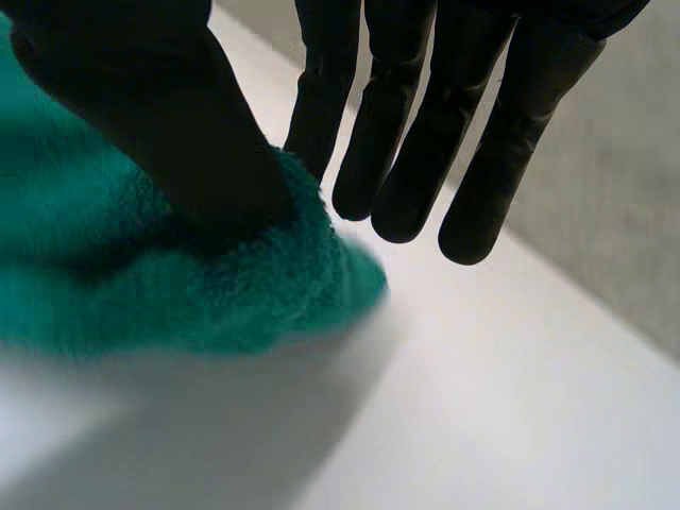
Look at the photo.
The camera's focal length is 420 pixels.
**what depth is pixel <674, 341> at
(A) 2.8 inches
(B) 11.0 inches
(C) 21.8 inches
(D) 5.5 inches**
C

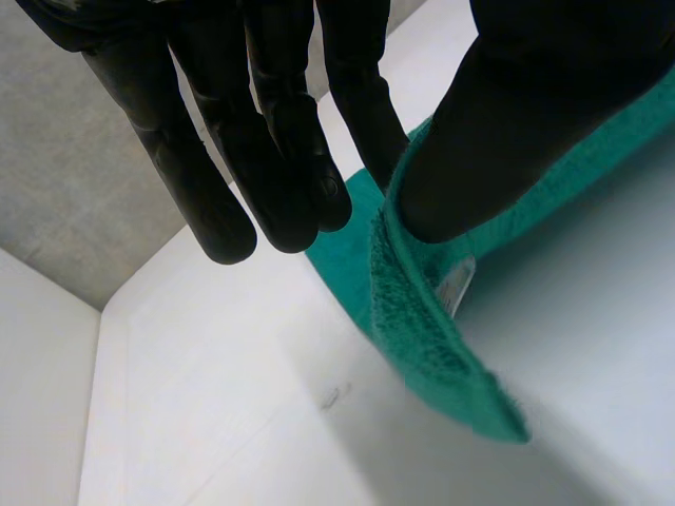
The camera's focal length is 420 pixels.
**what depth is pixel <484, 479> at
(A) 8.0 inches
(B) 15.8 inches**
A

